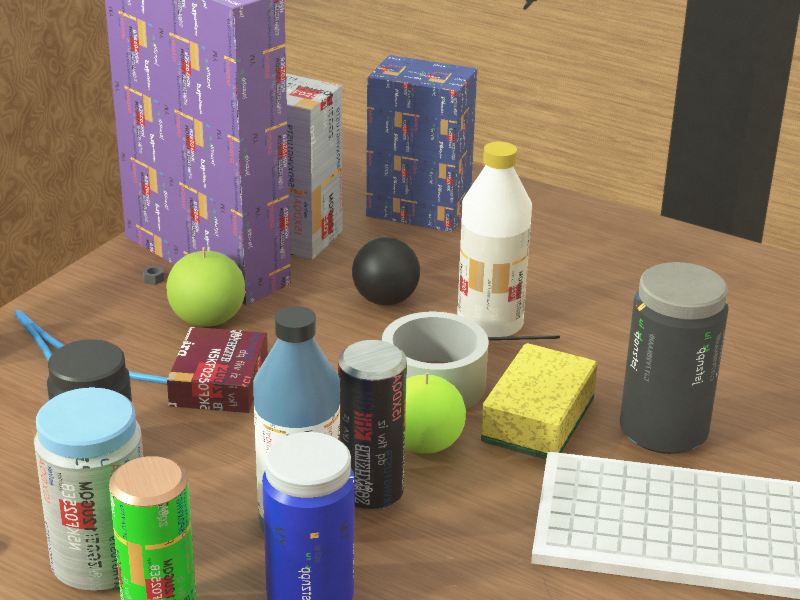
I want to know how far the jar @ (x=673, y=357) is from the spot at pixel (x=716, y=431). 0.12m
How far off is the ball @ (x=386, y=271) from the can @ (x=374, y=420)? 0.30m
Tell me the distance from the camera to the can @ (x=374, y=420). 1.15m
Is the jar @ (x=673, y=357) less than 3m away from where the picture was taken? Yes
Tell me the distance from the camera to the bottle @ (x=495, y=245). 1.37m
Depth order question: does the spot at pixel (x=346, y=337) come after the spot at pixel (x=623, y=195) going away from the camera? No
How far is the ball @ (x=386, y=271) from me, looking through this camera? 1.42m
